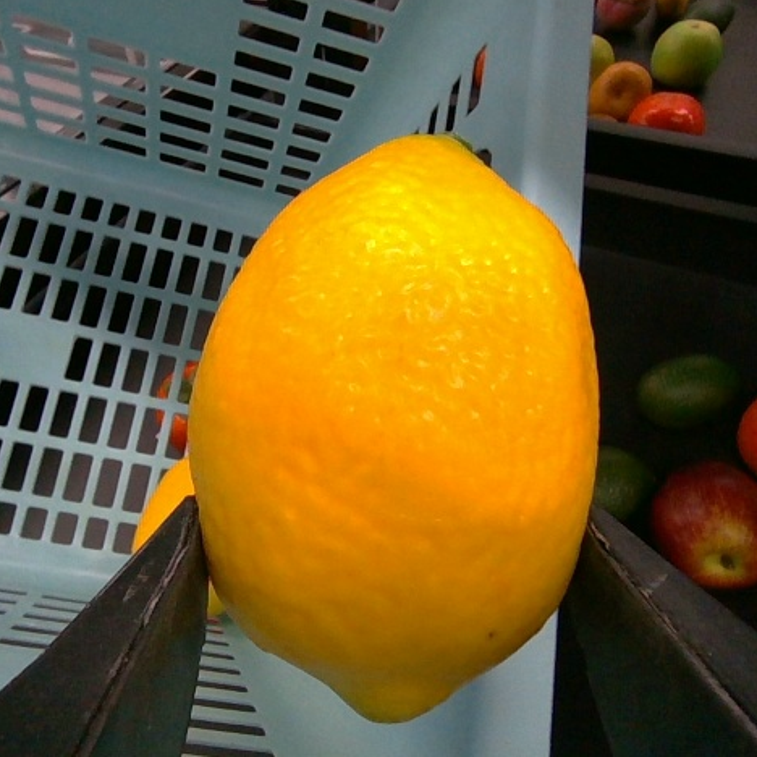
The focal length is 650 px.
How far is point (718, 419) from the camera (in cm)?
55.2
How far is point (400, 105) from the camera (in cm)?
25.7
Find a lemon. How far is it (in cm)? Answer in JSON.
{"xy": [395, 419], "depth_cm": 7.1}
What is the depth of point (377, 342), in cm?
7.3
